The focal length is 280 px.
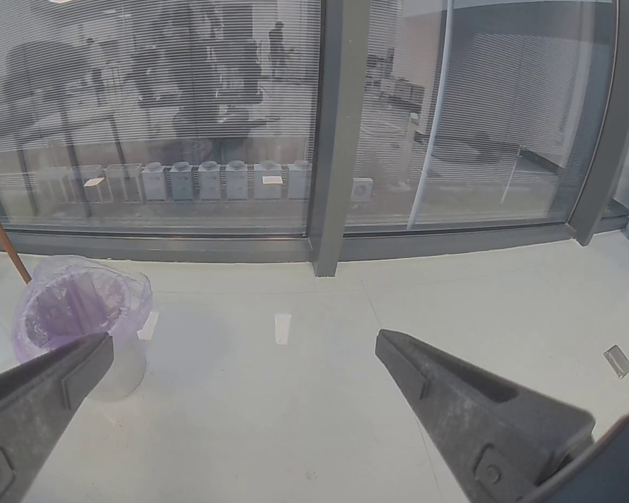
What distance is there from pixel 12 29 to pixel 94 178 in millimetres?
565

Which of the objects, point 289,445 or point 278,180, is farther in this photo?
point 278,180

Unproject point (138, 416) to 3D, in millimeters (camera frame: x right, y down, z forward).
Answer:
(-339, 361, 474)

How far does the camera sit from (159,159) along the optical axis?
0.72 m

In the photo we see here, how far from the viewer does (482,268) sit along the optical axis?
1.00 meters

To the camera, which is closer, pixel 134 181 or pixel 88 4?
pixel 88 4

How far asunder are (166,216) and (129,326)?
563 mm

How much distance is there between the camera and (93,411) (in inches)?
17.53

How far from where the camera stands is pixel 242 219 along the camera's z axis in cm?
89.8

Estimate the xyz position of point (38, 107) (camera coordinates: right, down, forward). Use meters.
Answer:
(-0.831, -0.417, 0.506)

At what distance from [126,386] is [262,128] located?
72.8 cm

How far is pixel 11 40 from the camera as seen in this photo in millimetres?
346

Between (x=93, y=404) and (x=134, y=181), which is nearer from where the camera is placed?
(x=93, y=404)

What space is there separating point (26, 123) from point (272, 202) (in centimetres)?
87.8

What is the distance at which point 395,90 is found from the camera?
2.403ft

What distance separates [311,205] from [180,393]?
0.64 meters

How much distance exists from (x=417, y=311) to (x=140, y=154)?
944mm

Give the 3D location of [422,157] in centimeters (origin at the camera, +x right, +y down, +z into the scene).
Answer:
(36.7, -29.3, 88.9)

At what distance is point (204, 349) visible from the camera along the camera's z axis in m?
0.63

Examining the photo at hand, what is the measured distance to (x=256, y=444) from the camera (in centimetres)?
49.6

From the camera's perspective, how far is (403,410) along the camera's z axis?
1.947 feet
